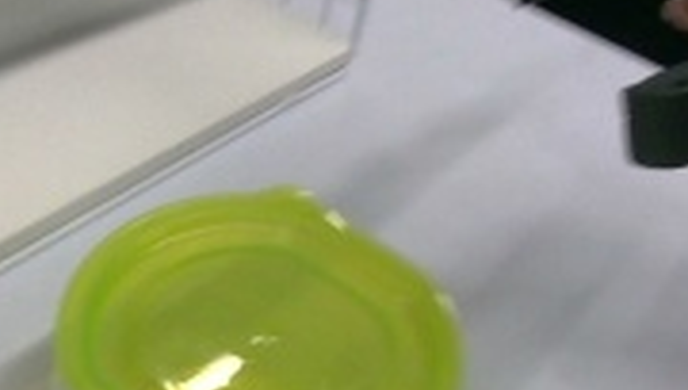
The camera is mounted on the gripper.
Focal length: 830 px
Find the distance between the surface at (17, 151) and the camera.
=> 0.325 meters
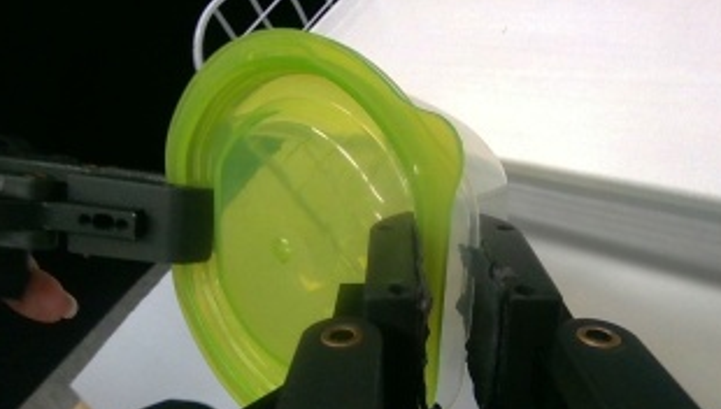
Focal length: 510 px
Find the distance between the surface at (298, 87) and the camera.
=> 0.136 meters
